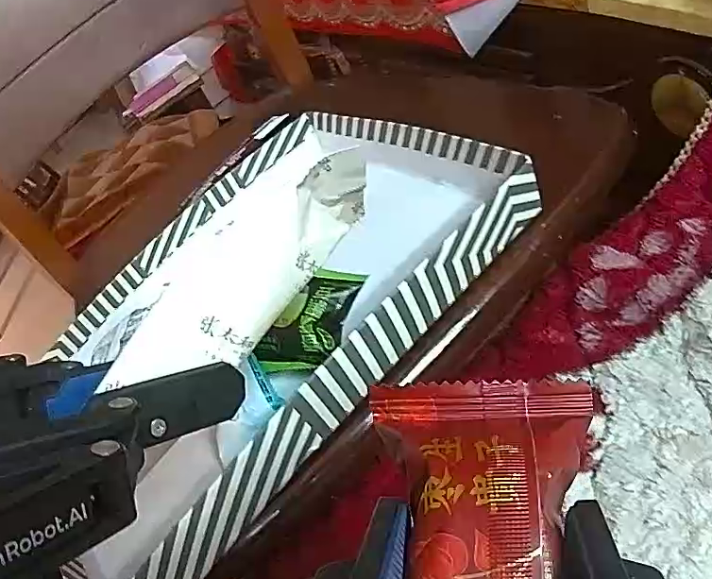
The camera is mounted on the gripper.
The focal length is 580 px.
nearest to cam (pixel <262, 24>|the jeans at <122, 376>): no jeans in view
